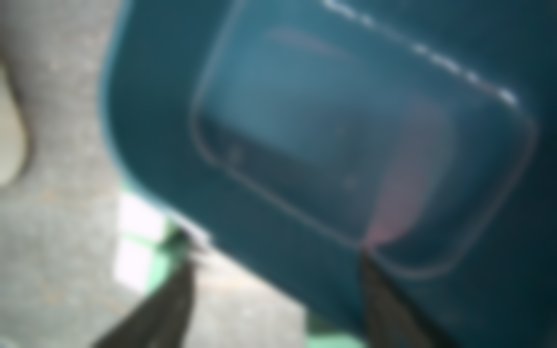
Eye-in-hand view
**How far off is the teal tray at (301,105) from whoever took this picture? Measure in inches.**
5.7in.

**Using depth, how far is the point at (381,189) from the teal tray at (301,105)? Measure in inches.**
3.3in.

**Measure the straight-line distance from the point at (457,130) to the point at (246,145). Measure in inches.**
5.8in.

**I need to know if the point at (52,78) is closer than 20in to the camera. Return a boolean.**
True

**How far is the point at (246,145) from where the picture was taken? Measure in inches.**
6.0in.

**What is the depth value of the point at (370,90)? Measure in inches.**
5.4in.

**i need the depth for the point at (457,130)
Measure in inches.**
5.2in.

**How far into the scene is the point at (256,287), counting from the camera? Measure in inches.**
6.5in.

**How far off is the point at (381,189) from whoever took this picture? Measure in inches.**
5.6in.

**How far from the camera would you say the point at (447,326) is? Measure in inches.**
4.4in.

